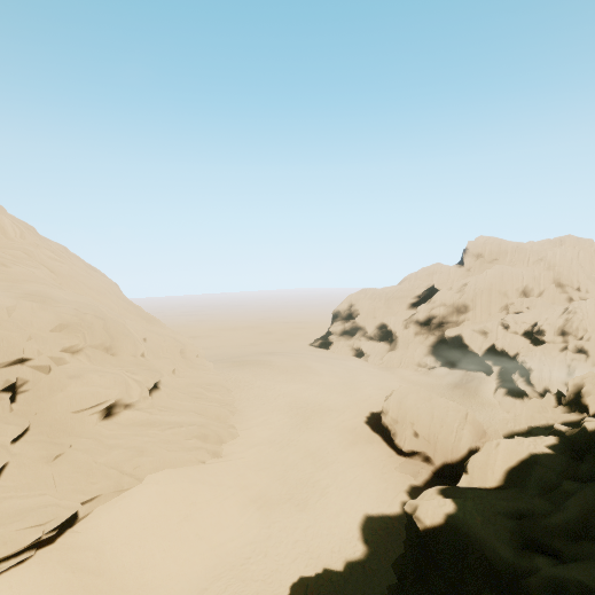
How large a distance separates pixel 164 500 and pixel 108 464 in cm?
363

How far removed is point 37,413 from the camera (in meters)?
19.2

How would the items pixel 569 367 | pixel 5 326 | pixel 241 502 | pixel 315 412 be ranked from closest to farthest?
pixel 5 326, pixel 241 502, pixel 315 412, pixel 569 367

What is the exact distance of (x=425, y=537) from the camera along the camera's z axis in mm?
8784

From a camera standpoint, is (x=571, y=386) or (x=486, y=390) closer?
(x=571, y=386)

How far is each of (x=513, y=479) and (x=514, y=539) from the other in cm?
230

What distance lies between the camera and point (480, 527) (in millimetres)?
8300

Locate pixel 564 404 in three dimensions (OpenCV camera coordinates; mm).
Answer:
(18084, 7276, 23174)

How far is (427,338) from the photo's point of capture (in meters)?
71.6

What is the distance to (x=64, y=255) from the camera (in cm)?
3270

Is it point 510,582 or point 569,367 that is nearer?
point 510,582

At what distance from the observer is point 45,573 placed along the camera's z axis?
48.5 ft

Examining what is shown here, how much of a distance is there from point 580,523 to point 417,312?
7074cm

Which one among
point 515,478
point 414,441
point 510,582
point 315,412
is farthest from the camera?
point 315,412

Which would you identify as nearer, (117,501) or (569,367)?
(117,501)

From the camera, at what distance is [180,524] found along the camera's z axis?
2012 centimetres

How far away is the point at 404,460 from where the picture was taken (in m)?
30.7

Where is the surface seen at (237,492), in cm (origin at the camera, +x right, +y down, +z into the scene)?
(-386, 1298, 2395)

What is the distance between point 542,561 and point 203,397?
29675 millimetres

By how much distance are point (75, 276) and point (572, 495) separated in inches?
1327

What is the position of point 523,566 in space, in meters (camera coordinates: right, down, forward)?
(4.77, 5.70, 7.12)

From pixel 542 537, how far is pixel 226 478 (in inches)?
823

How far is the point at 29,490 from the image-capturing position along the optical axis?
16.0 m
